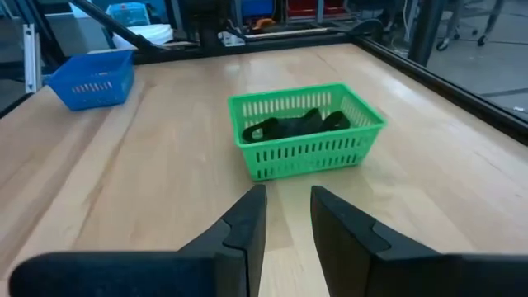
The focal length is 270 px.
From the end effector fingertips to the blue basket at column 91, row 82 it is 444 mm.
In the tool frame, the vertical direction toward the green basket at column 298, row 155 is down.
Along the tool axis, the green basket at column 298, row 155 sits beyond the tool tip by 156 mm.
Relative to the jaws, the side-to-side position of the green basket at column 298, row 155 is 22 mm right.
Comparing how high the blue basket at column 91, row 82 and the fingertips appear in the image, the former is higher.
